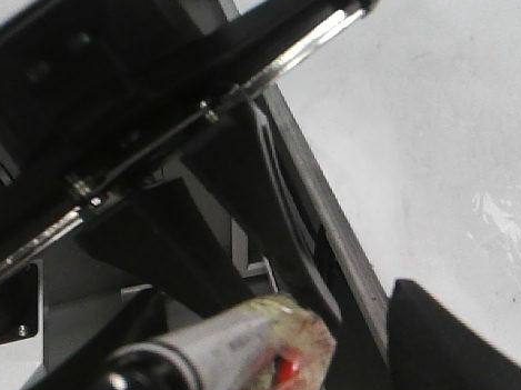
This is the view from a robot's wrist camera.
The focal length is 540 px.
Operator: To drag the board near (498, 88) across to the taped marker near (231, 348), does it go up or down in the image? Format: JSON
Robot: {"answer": "down"}
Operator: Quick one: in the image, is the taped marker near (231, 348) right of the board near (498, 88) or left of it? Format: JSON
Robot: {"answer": "left"}
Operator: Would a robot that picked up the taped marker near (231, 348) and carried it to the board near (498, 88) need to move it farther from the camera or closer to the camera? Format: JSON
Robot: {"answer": "farther"}
